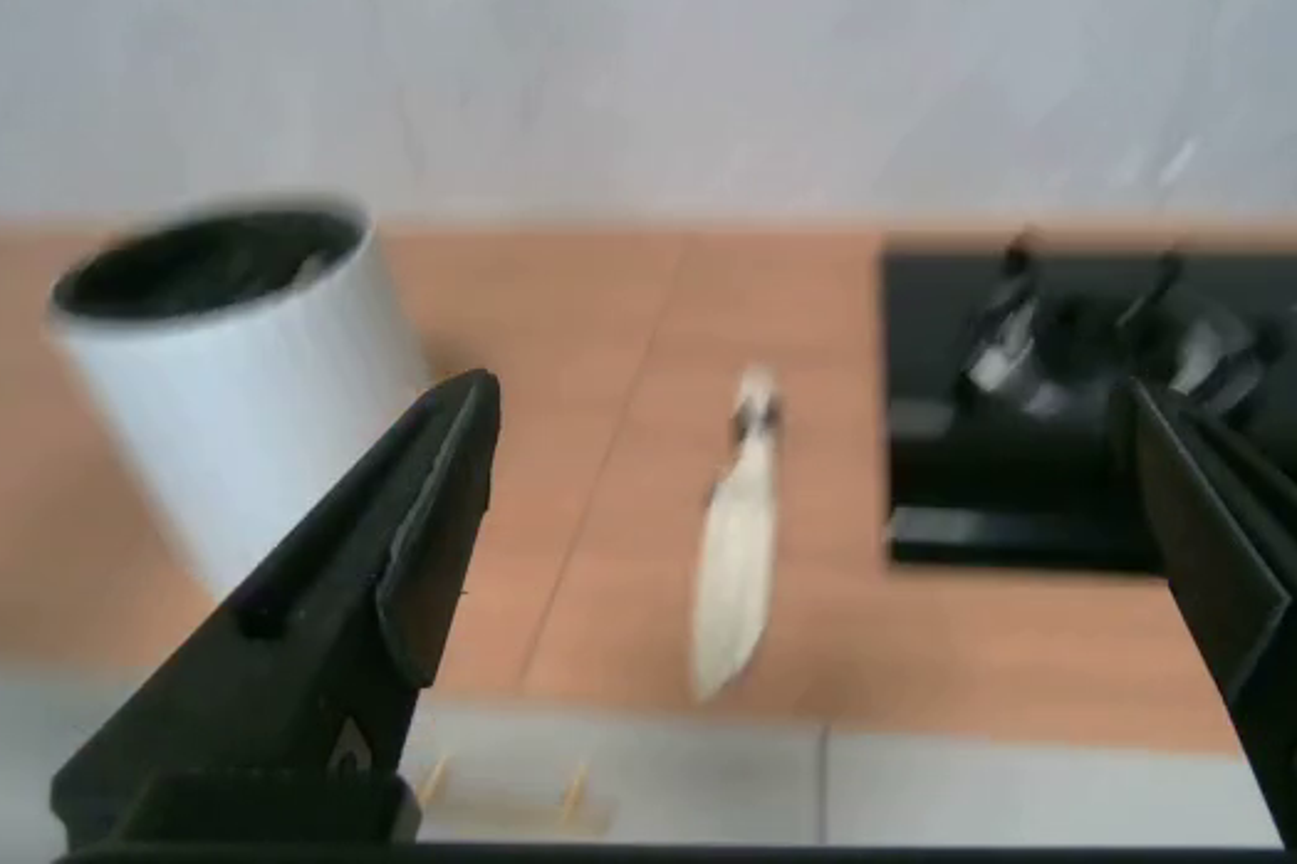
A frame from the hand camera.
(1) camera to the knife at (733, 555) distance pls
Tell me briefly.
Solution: The knife at (733, 555) lies at roughly 480 millimetres from the camera.
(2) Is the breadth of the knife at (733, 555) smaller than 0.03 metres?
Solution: No
